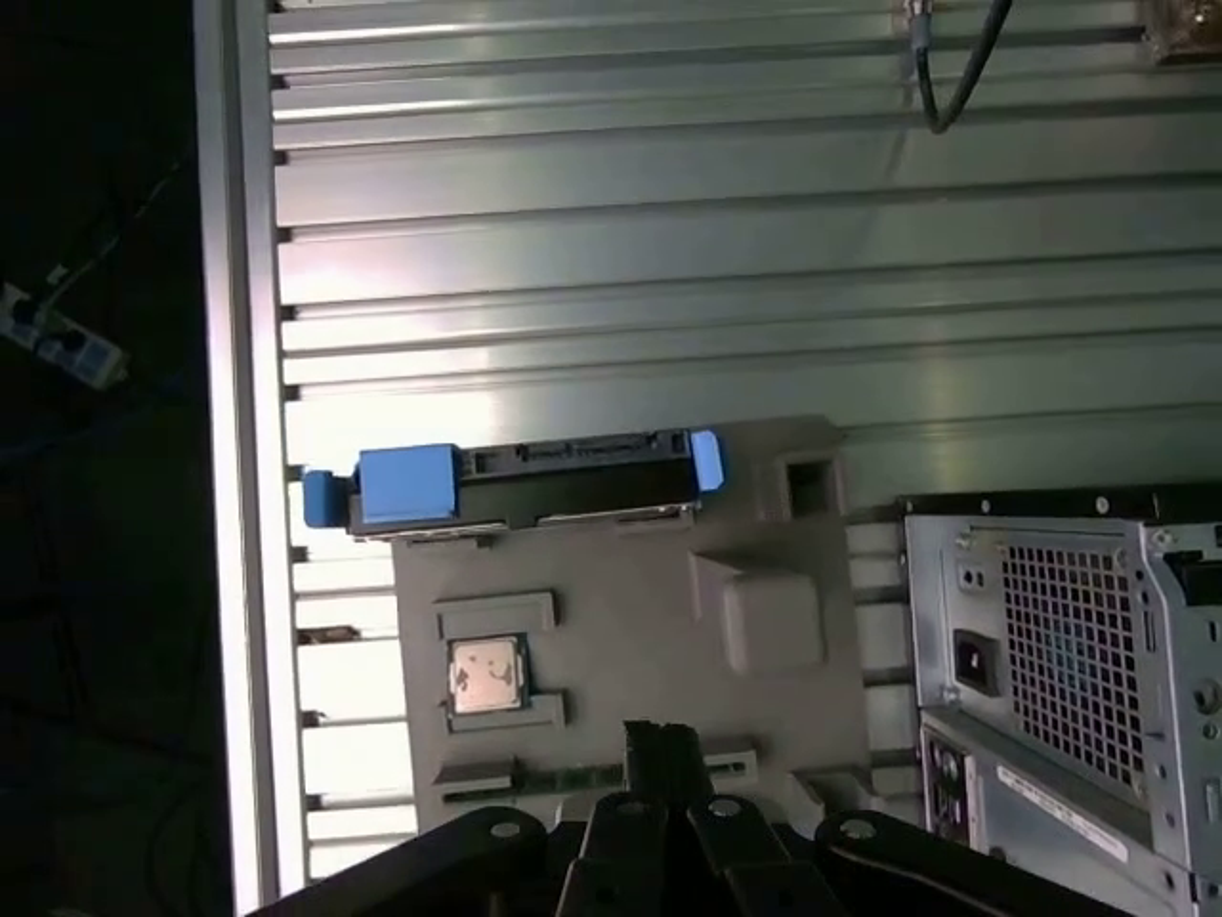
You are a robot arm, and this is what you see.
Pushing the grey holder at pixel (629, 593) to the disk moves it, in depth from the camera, closer
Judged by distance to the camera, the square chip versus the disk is farther.
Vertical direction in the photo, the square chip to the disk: up.
